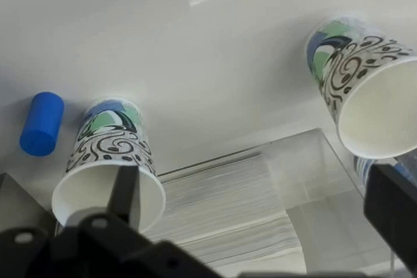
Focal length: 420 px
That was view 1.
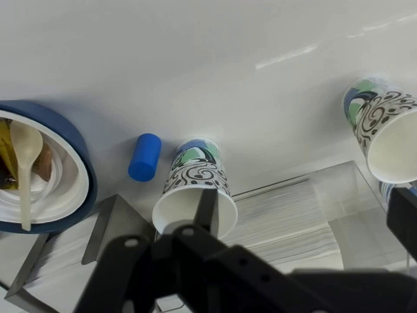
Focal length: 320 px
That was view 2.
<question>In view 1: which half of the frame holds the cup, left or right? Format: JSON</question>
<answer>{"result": "right"}</answer>
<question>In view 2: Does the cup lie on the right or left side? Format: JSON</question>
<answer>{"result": "right"}</answer>
